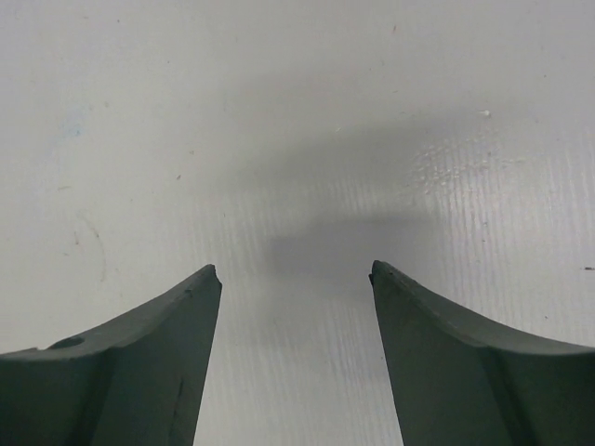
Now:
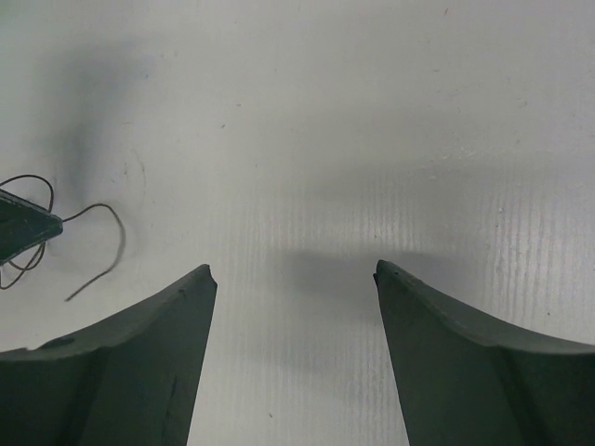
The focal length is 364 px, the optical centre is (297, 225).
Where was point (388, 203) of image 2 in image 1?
[371, 232]
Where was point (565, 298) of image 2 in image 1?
[558, 297]
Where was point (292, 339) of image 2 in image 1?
[300, 387]
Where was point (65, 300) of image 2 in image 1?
hidden
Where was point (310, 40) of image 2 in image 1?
[256, 71]
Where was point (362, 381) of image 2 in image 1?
[379, 414]
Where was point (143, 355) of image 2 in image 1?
on the gripper
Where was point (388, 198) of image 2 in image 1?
[370, 228]
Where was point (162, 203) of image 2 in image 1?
[127, 269]
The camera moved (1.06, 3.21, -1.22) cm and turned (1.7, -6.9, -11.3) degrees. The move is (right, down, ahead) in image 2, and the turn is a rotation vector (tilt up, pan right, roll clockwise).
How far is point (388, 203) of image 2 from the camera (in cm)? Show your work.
Same point in image 1: (371, 232)
Lens distortion: small
Without the rotation = (371, 232) rotated by (-1.7, 6.9, 11.3) degrees = (414, 262)
Disparity in y = 262 - 203 = 59 px
Pixels from centre = 262 - 225 = 37 px
Depth = (focal length * move down - pixels from centre * move ahead) / disparity = (364 * 3.21 - 37 * (-1.22)) / 59 = (1168.44 - (-45.14)) / 59 = 1213.58 / 59 = 20.6 cm
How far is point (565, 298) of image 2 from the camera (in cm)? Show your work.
Same point in image 1: (558, 297)
Lens distortion: small
Without the rotation = (558, 297) rotated by (-1.7, 6.9, 11.3) degrees = (610, 376)
Disparity in y = 376 - 298 = 78 px
Pixels from centre = 376 - 225 = 151 px
Depth = (focal length * move down - pixels from centre * move ahead) / disparity = (364 * 3.21 - 151 * (-1.22)) / 78 = (1168.44 - (-184.22)) / 78 = 1352.66 / 78 = 17.3 cm
